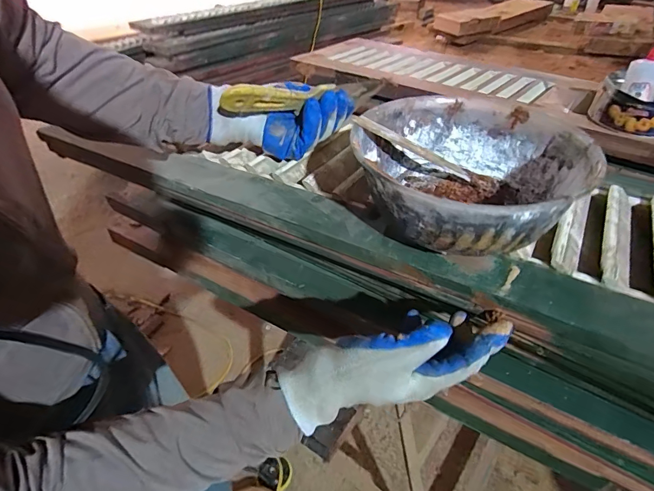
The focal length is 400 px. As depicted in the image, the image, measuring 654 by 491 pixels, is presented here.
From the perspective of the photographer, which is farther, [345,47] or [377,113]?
[345,47]

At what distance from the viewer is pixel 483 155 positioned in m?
0.43

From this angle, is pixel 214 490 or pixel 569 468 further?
pixel 214 490

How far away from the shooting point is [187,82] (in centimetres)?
43.4

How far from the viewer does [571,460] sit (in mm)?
420

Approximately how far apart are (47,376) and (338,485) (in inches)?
36.63

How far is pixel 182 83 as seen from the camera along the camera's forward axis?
0.43 metres

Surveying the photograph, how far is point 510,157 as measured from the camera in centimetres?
41.5

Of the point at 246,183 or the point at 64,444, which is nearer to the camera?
the point at 64,444

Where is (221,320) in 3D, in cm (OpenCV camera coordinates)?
(-39.2, 28.0, 155.6)

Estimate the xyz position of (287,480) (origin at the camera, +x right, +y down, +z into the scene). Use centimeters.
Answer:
(-10.4, 63.0, 109.1)

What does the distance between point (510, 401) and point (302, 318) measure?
29.0cm

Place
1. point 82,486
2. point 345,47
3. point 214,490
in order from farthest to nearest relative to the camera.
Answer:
1. point 345,47
2. point 214,490
3. point 82,486

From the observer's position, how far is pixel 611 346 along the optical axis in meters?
0.28

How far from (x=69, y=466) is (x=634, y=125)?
80.8 centimetres

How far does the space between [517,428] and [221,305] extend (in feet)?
4.23

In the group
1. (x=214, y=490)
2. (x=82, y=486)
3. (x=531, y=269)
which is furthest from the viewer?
(x=214, y=490)

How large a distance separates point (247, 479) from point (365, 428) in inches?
13.86

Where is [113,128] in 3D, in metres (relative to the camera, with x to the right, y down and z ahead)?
(-0.205, -0.114, 0.410)

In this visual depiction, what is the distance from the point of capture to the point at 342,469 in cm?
110.1

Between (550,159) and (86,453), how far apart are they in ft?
1.49

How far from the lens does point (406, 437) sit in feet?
2.39

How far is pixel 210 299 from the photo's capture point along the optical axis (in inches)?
63.29
